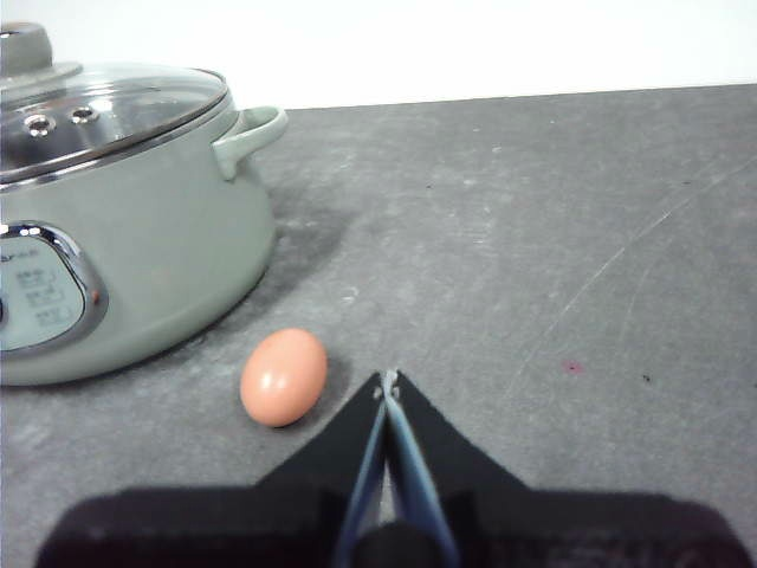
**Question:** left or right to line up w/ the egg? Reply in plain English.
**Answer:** My answer: left.

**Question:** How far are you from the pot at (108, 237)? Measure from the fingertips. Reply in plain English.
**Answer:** That's about 21.7 centimeters.

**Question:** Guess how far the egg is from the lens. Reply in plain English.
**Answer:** Estimated at 27.6 centimeters.

